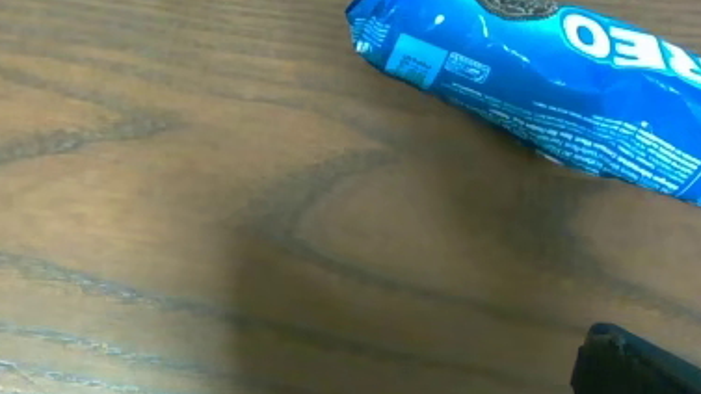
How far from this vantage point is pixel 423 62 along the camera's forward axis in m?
0.205

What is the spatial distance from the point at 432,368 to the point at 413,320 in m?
0.016

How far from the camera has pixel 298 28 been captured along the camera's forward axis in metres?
0.234

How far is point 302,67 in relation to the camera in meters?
0.229

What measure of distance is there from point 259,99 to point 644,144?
5.15 inches

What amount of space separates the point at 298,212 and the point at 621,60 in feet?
0.383

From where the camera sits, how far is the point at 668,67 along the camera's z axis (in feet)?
0.665

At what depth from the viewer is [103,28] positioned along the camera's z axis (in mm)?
221

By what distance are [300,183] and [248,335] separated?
55 millimetres

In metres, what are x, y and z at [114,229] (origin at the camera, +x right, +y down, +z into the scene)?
(-0.081, 0.011, 0.199)

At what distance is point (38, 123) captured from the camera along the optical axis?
0.206m

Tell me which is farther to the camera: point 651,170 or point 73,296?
point 651,170

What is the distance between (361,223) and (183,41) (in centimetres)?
9.8

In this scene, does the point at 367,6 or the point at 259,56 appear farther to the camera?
the point at 259,56

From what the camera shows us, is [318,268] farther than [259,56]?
No

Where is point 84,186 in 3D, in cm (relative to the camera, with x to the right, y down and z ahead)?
(-9.3, -0.3, 20.2)

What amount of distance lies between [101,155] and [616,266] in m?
0.185

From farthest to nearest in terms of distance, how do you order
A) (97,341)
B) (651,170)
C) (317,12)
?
(317,12), (651,170), (97,341)

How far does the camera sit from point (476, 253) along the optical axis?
21.7 cm

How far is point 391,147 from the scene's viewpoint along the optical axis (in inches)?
8.84

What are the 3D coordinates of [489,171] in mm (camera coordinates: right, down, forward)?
(50, -10, 228)

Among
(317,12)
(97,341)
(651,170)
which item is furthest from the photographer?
(317,12)

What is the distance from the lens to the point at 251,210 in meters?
0.209
